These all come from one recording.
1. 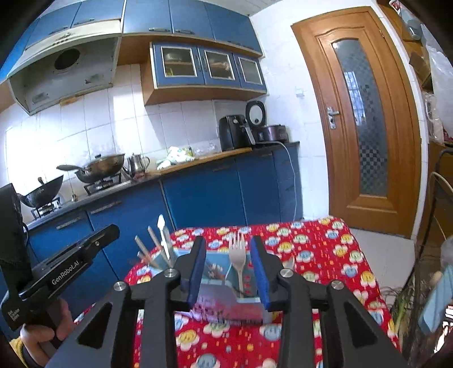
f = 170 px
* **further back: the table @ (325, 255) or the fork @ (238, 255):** table
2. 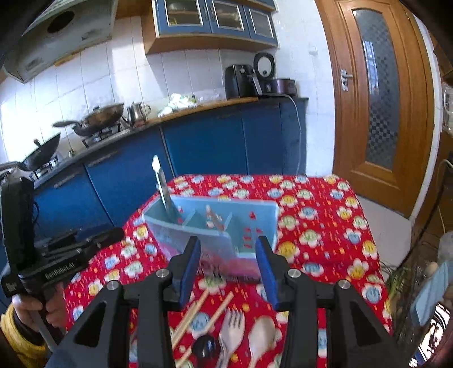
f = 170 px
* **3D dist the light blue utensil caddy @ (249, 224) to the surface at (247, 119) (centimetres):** 86.9
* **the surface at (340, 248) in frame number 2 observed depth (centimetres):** 24.3
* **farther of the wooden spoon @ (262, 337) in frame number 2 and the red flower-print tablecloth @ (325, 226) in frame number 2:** red flower-print tablecloth
